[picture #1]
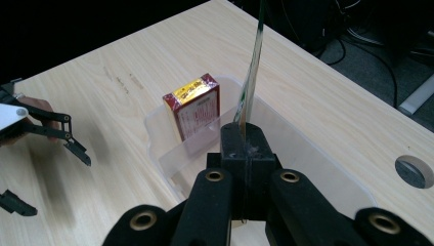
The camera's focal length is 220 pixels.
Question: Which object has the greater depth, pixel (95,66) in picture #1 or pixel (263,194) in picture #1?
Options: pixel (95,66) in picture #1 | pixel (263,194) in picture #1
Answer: pixel (95,66) in picture #1

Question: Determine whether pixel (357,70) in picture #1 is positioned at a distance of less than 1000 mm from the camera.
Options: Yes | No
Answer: No

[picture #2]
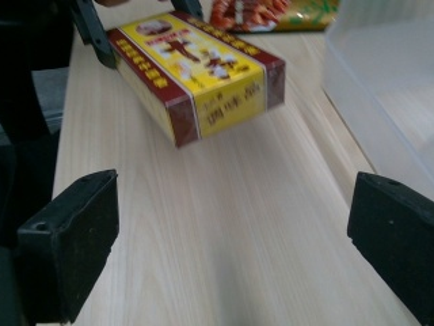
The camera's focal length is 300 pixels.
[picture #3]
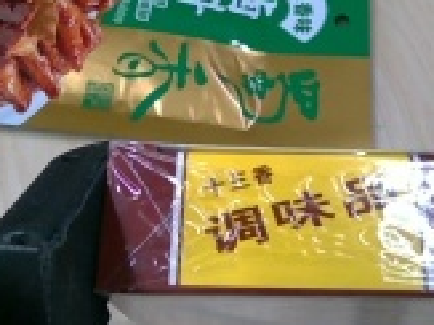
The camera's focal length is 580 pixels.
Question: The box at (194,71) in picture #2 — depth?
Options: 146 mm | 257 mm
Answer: 146 mm

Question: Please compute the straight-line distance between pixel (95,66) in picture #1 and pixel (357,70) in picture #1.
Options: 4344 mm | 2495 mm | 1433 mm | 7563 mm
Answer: 1433 mm

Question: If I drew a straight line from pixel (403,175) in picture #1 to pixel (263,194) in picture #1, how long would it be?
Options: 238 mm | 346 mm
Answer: 346 mm

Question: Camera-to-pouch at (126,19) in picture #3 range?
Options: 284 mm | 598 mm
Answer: 284 mm

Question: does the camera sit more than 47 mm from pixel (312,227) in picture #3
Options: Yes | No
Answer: Yes

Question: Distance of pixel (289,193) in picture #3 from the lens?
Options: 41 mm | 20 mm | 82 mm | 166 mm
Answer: 82 mm

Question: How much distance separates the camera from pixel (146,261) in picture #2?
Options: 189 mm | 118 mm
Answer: 189 mm

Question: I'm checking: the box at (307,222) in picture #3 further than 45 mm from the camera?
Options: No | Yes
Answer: Yes

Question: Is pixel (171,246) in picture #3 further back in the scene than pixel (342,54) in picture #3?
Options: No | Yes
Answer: No

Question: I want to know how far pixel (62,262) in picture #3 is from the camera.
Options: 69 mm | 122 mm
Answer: 69 mm

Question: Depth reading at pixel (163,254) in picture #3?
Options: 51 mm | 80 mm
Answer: 80 mm

